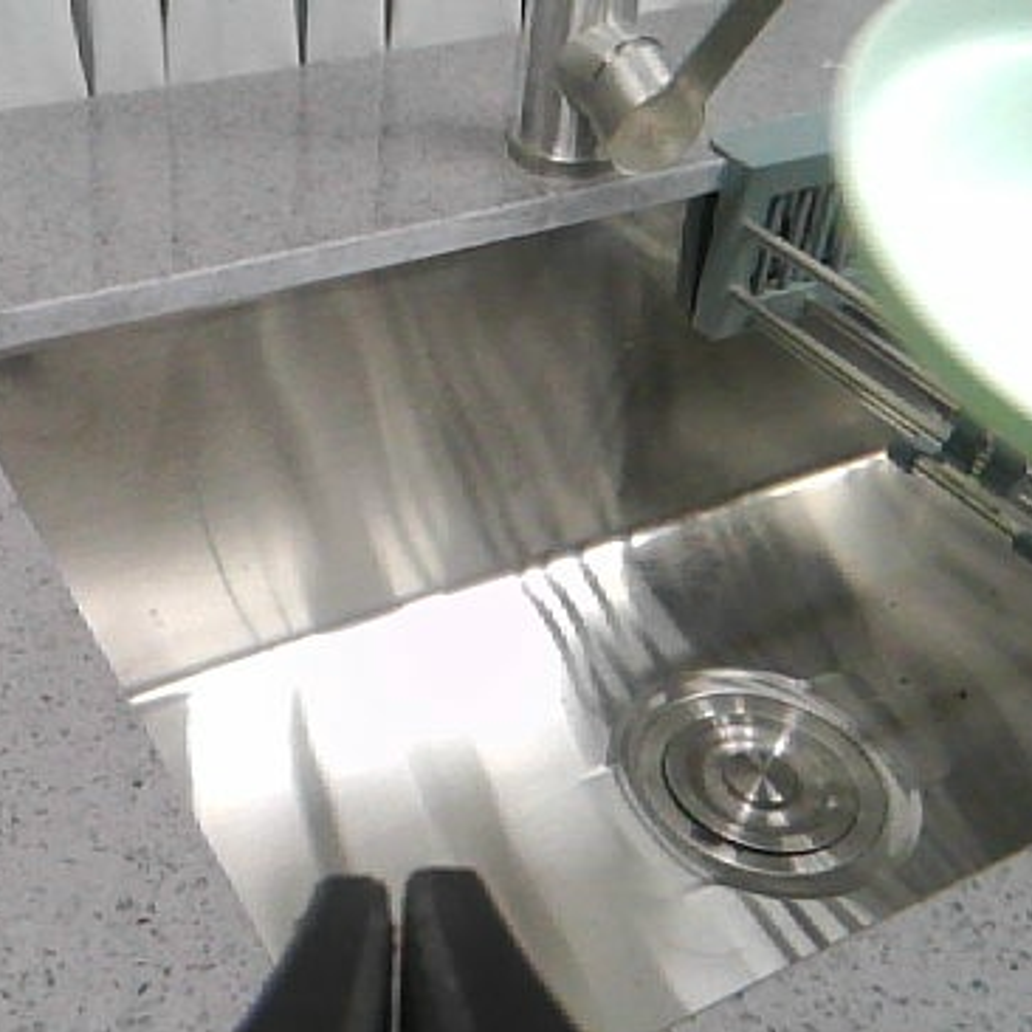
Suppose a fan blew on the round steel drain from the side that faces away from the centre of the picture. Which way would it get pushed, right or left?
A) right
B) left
B) left
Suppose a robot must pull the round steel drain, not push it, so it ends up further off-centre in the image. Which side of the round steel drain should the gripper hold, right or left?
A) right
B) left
A) right
